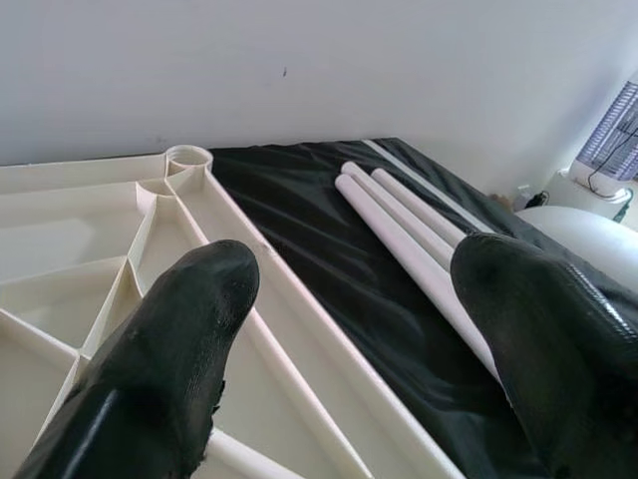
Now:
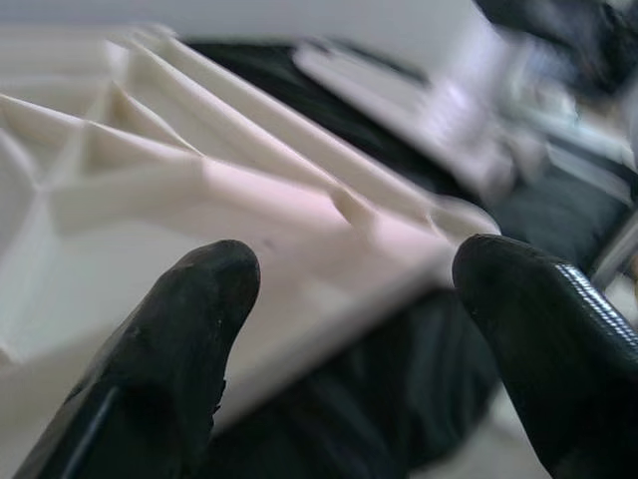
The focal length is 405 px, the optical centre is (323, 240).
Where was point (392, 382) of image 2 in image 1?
out of view
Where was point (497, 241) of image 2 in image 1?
on the gripper
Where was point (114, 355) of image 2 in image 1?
on the gripper
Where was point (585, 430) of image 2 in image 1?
on the gripper
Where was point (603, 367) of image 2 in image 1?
on the gripper
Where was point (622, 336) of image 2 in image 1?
on the gripper
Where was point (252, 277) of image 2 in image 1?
on the gripper
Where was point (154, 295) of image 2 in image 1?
on the gripper
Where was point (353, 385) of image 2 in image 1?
out of view
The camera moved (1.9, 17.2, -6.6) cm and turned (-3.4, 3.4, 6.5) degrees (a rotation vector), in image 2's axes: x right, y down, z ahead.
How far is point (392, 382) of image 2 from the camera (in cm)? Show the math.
In image 1: out of view, so can't triangulate
Estimated depth ≈ 20.4 cm
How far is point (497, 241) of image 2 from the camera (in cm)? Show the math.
In image 1: it moves with the camera, so can't triangulate
Estimated depth ≈ 8.7 cm
